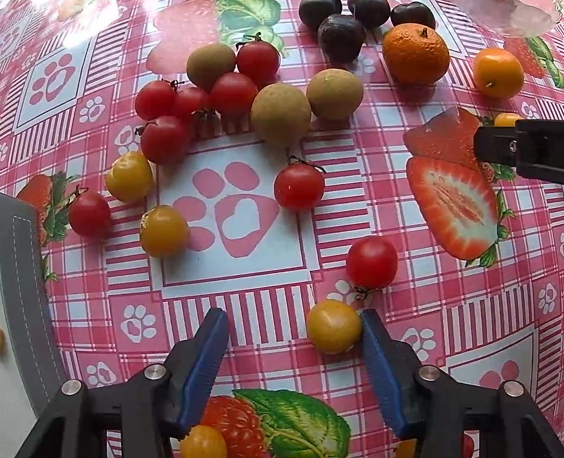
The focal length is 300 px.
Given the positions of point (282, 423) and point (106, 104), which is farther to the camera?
point (106, 104)

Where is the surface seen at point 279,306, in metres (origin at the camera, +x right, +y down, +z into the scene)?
(-0.001, 0.034, 0.127)

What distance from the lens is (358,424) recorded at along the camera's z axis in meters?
0.117

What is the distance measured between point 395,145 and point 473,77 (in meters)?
0.090

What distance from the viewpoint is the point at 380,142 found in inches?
5.46

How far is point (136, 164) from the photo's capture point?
0.390 feet

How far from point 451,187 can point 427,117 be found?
0.042 metres

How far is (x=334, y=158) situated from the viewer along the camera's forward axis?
0.137m

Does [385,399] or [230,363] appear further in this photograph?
[230,363]

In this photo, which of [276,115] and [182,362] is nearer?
[182,362]

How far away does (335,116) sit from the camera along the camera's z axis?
5.08 inches

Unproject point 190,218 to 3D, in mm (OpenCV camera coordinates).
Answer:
(-42, -5, 134)

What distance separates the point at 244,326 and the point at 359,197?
0.079 metres

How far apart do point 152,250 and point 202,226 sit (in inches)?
1.06

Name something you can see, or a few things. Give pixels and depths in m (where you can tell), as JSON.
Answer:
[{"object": "red tomato", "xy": [371, 261], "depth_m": 0.112}, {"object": "white tray", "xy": [30, 276]}, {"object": "yellow cherry tomato", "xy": [332, 326], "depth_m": 0.109}]

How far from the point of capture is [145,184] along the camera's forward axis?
124 mm

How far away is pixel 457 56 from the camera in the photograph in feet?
0.488

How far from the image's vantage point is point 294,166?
12.0 centimetres
